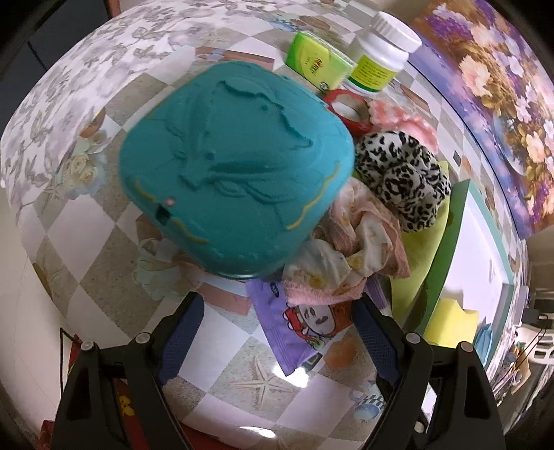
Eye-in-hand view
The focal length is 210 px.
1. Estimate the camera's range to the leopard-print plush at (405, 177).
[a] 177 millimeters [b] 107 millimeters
[b] 107 millimeters
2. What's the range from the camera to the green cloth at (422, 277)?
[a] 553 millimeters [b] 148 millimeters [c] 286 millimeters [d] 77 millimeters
[b] 148 millimeters
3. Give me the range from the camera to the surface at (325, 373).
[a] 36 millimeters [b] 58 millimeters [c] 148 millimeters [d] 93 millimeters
[c] 148 millimeters
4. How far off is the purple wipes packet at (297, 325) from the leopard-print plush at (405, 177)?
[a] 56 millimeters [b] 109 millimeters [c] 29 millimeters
[b] 109 millimeters
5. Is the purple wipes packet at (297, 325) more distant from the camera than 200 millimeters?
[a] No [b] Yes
[a] No
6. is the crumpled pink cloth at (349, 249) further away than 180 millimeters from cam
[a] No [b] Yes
[a] No
